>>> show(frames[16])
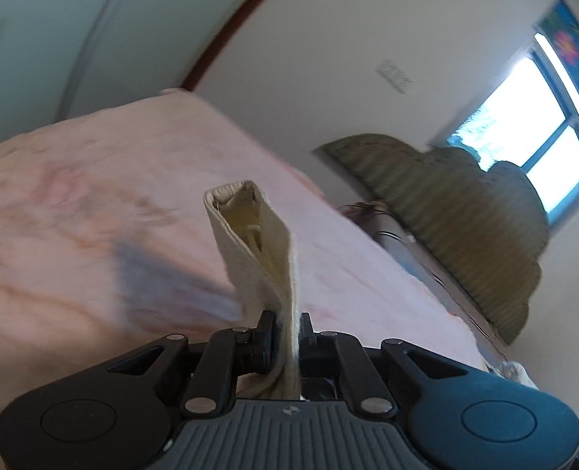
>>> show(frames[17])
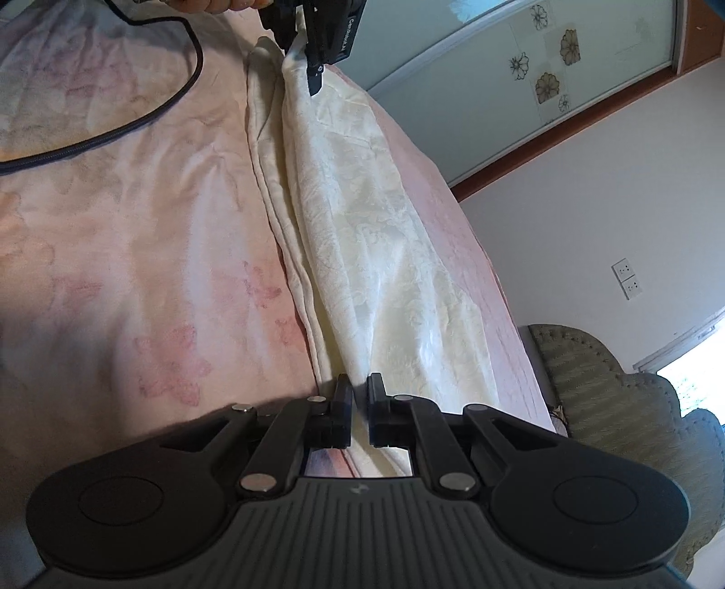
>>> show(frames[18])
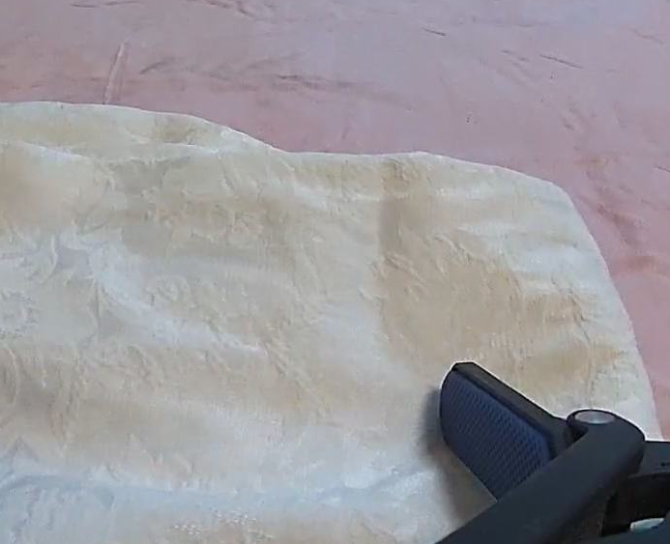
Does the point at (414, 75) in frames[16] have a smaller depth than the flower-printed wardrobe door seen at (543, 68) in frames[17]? No.
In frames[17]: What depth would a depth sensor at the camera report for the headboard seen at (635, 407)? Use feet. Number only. 3.5
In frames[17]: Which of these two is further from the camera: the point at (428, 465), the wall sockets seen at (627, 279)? wall sockets seen at (627, 279)
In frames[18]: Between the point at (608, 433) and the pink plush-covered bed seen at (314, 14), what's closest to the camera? point at (608, 433)
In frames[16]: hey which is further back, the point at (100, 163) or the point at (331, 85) point at (331, 85)
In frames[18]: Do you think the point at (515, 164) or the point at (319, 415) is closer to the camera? point at (319, 415)
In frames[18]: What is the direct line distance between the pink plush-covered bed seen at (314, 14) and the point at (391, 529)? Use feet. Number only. 0.9
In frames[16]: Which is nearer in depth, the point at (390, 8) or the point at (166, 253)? point at (166, 253)
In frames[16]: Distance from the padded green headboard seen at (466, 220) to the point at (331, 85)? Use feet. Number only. 3.5
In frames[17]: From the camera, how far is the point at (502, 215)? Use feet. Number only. 5.1
